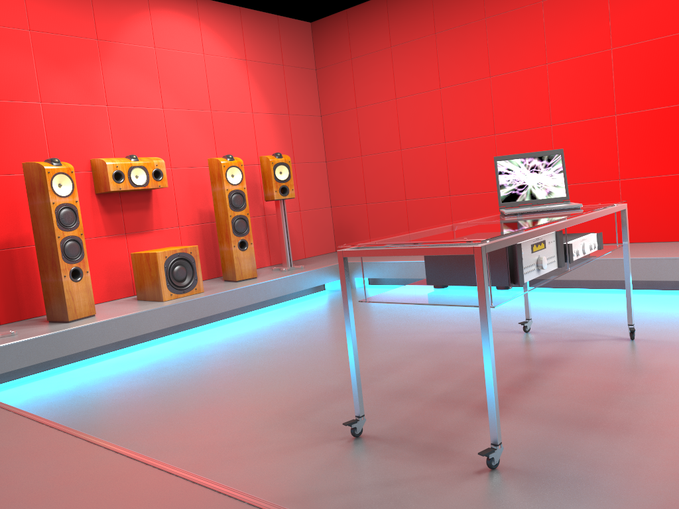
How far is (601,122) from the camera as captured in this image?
4.61 metres

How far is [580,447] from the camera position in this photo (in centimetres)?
184

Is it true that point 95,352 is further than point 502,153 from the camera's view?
No

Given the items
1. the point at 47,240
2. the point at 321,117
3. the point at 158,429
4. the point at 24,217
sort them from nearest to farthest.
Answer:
the point at 158,429 → the point at 47,240 → the point at 24,217 → the point at 321,117

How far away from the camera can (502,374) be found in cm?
262

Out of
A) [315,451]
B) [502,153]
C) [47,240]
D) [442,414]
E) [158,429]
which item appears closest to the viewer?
[315,451]

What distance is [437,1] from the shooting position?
536 cm

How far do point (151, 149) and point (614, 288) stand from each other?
373 cm

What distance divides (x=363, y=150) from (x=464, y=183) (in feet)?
4.00

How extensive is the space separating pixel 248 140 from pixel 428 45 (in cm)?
191

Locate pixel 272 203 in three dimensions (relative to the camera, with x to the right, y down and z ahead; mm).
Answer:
(-665, -506, 5867)

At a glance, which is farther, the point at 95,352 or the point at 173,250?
the point at 173,250

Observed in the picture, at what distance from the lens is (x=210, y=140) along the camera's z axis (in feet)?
17.4

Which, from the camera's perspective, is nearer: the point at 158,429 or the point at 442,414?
the point at 442,414

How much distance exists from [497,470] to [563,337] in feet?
5.02

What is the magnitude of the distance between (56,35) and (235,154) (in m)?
1.77

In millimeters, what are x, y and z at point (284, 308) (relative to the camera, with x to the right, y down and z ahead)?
(-454, 443, 4821)

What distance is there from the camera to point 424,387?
8.37 feet

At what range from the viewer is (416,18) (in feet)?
18.1

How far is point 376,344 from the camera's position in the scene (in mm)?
3366

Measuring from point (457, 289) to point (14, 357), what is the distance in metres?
2.55

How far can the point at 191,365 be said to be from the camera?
335 cm

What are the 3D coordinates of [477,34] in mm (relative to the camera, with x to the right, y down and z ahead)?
(1213, -1934, 5158)
